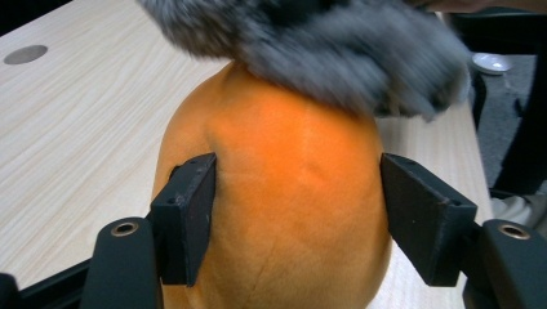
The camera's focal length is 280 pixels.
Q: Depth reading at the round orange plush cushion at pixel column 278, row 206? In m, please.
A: The distance from the camera to the round orange plush cushion at pixel column 278, row 206 is 0.078 m.
